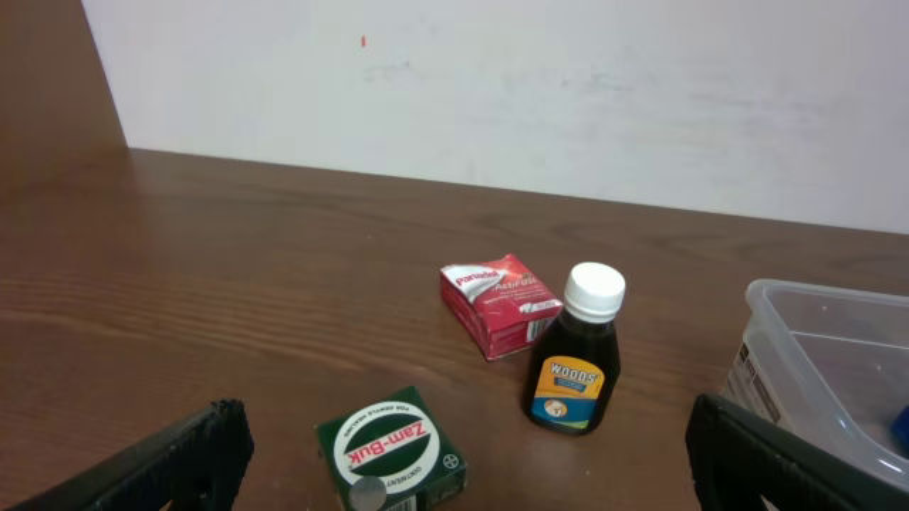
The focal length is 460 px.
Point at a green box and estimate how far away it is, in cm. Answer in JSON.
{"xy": [392, 459], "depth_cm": 24.0}
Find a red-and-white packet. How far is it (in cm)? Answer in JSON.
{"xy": [503, 304], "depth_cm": 34.3}
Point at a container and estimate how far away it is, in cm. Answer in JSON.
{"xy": [818, 389], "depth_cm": 20.2}
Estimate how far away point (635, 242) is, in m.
0.51
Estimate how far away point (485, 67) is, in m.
0.53
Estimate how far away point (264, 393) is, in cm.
30.2
